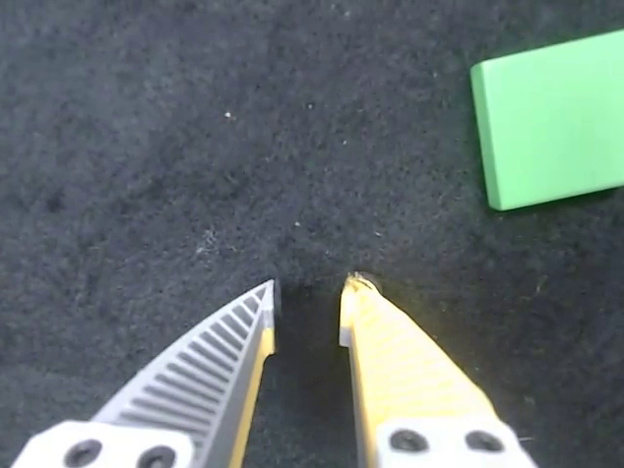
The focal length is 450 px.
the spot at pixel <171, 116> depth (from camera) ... 0.112 m
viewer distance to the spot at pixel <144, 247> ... 0.120 m
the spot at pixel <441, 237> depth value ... 0.120 m
